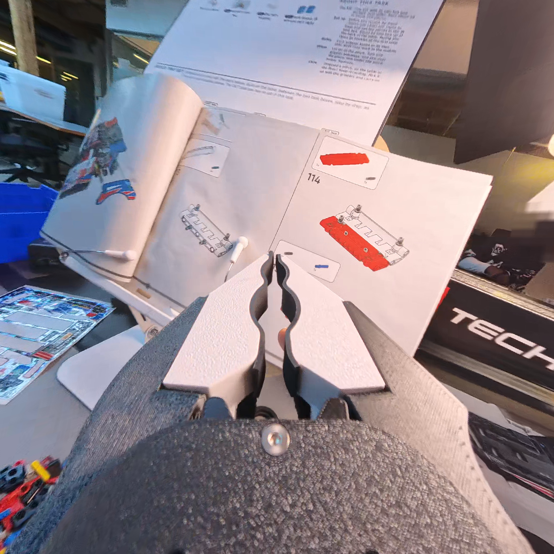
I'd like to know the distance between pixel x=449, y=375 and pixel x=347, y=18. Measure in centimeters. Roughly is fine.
35
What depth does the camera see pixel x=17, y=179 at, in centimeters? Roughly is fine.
273
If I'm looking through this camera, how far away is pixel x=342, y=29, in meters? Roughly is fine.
0.22
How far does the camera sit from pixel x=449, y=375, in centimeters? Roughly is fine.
21
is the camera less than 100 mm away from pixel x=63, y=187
no
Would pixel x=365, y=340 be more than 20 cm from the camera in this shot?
no
